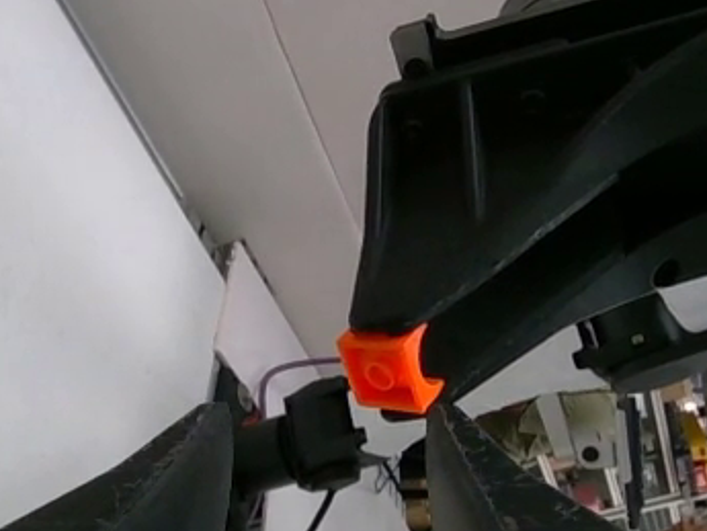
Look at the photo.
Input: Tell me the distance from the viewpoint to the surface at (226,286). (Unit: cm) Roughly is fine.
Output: 86
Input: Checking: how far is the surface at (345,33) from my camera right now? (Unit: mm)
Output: 799
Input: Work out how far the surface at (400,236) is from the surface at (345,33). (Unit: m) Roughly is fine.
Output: 0.66
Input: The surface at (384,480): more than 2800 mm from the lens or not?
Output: no
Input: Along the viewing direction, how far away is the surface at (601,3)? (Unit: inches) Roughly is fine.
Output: 8
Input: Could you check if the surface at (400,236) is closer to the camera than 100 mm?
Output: no
